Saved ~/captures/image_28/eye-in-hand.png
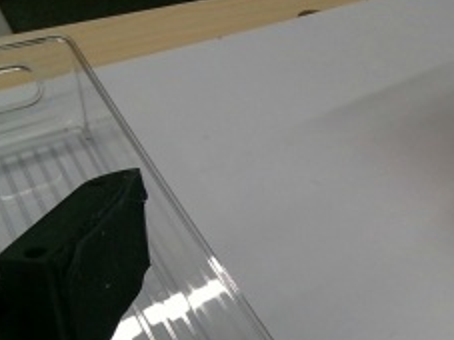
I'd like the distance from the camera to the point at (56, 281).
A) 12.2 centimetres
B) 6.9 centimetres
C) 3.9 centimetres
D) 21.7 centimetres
B
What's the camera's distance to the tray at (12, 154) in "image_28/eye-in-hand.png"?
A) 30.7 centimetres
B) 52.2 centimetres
A
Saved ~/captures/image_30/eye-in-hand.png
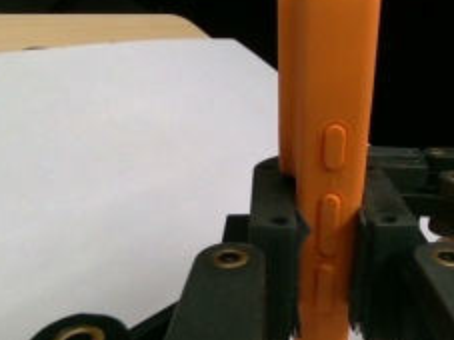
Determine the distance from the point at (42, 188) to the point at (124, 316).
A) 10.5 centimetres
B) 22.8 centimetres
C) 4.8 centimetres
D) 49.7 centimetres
A
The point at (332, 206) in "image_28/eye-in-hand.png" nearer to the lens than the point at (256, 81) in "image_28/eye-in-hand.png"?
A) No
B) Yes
B
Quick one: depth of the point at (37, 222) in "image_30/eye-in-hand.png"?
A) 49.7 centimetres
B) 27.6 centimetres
B
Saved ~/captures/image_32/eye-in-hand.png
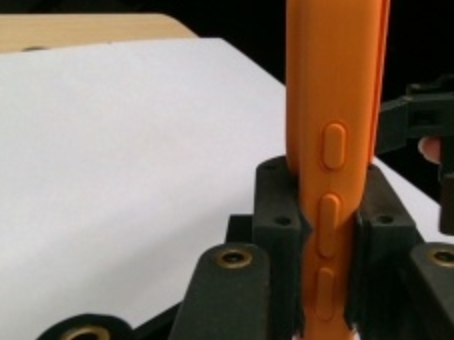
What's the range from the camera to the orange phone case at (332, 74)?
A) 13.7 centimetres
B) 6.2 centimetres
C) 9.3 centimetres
B
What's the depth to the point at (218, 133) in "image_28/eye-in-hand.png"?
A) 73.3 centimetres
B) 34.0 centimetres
B
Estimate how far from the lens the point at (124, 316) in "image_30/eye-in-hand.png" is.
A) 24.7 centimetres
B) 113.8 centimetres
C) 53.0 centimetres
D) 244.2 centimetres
A
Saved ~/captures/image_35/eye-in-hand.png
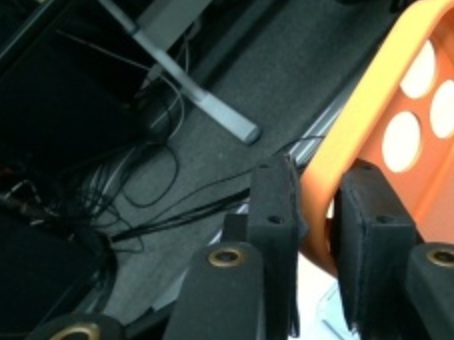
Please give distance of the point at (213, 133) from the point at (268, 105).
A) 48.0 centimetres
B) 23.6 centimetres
B
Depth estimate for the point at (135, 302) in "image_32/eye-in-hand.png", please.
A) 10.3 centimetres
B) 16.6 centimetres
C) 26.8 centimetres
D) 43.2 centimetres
C
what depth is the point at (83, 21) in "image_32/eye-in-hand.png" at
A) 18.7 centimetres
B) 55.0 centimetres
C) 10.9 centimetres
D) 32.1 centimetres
B
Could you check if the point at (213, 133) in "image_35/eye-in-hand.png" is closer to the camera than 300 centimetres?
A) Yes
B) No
A
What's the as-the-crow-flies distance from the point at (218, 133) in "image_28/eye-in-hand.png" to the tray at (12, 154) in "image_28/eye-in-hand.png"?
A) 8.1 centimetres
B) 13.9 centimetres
B
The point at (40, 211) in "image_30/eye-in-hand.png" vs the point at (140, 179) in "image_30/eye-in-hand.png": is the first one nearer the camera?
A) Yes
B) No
A
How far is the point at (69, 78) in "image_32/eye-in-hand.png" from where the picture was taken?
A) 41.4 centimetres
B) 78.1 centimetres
A
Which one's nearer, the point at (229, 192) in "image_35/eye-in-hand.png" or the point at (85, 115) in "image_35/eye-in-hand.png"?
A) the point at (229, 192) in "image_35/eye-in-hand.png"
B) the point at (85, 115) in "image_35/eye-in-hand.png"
A
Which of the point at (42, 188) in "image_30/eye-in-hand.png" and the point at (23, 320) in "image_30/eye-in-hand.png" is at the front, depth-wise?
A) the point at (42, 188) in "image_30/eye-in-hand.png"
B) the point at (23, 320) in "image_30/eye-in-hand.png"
B
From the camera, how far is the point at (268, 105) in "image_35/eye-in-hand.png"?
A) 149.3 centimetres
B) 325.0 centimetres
A
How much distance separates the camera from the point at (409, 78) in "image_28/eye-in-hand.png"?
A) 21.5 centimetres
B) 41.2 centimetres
B
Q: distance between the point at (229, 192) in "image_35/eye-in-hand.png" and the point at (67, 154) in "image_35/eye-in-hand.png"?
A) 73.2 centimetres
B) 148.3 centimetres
A
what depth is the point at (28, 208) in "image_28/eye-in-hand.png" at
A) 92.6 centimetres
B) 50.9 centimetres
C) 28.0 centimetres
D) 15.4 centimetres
C
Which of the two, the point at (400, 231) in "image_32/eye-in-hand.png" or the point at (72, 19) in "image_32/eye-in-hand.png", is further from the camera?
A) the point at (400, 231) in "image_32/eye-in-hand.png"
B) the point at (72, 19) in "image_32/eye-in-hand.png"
B
